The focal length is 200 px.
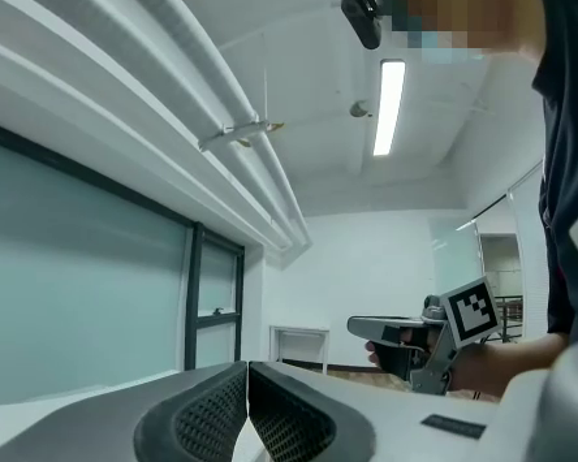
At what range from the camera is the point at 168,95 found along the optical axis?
71.9cm

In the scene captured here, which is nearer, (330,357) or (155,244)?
(155,244)

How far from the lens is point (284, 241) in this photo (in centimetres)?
308.8

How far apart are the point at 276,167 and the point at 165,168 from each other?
728mm

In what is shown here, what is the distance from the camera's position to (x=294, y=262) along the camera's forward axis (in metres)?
3.305

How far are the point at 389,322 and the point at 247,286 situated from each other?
225.4cm

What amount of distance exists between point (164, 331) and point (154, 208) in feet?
3.118

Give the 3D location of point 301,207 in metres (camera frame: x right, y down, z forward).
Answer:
(0.225, -0.423, 3.613)

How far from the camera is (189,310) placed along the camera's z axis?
138.6 centimetres

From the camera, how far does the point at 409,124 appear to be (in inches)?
101.78

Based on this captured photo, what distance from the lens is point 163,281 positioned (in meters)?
1.254

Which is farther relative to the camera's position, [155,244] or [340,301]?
[340,301]

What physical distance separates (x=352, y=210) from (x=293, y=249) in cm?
119.6

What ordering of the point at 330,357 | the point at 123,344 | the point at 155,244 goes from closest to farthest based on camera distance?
1. the point at 123,344
2. the point at 155,244
3. the point at 330,357

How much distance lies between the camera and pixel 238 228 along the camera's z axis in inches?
73.89

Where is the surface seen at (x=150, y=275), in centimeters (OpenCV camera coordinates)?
(-98.0, 29.3, 114.7)

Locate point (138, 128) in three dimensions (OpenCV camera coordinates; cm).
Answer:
(-76.4, -59.5, 82.5)

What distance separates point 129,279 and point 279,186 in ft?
4.303

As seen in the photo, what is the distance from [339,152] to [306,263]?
73.09 inches

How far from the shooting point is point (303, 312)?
298.6cm

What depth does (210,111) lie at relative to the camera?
905 mm

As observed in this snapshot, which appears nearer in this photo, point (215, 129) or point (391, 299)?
point (215, 129)

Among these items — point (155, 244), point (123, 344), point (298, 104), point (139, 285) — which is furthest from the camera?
point (298, 104)
